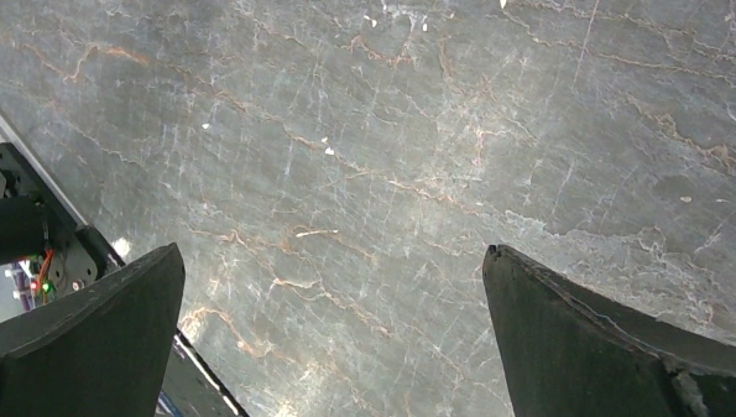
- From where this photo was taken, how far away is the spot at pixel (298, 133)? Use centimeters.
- 33.6 cm
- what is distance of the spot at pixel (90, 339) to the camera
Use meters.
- 0.092 m
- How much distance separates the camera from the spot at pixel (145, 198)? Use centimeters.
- 42.8 cm
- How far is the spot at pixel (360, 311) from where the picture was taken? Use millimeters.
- 331 mm
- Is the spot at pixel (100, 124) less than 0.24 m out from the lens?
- no
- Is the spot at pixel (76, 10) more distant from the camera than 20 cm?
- yes
